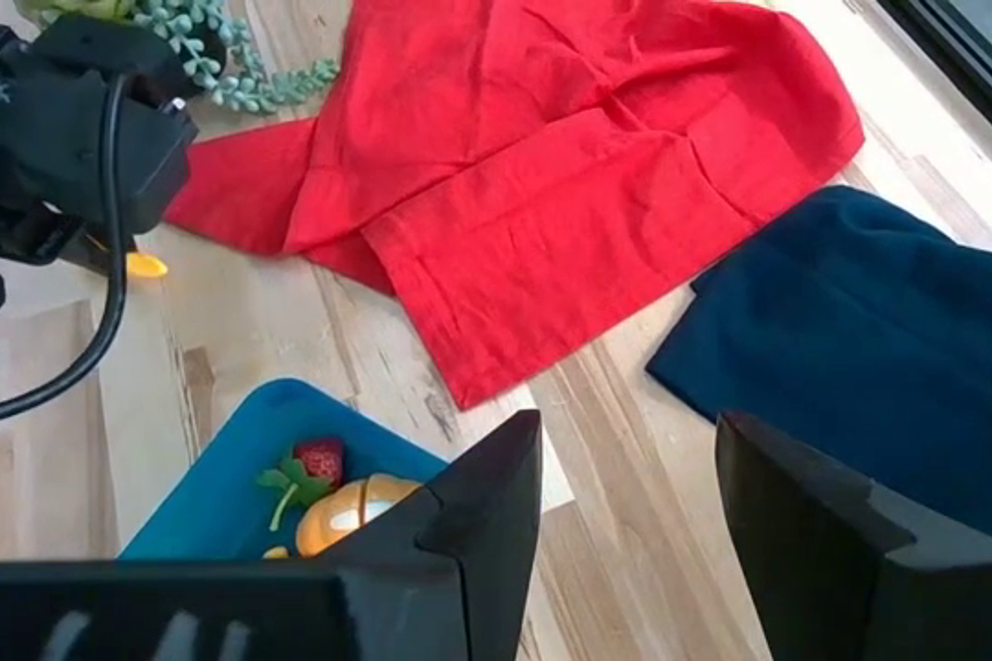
> Relative to the gripper, is the small red strawberry at 309,470 on the left?
yes
> In the hand cam, gripper up or down to aim squarely at the small red strawberry at 309,470?
down
